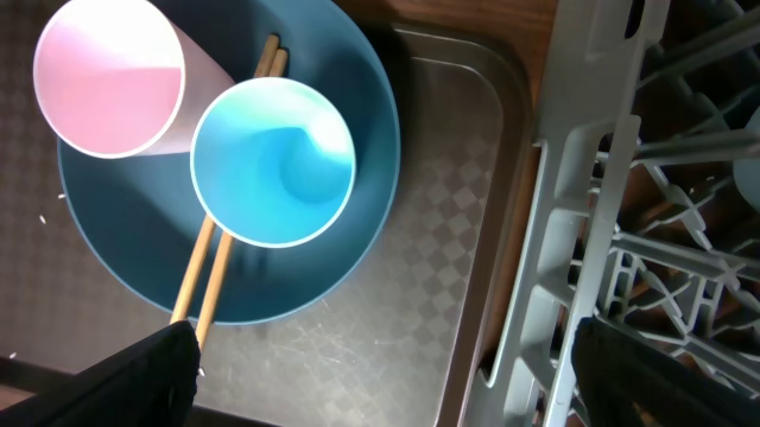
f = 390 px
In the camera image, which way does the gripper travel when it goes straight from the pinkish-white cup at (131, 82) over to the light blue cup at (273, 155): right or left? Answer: Right.
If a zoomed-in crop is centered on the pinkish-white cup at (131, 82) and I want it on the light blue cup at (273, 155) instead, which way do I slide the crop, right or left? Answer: Right.
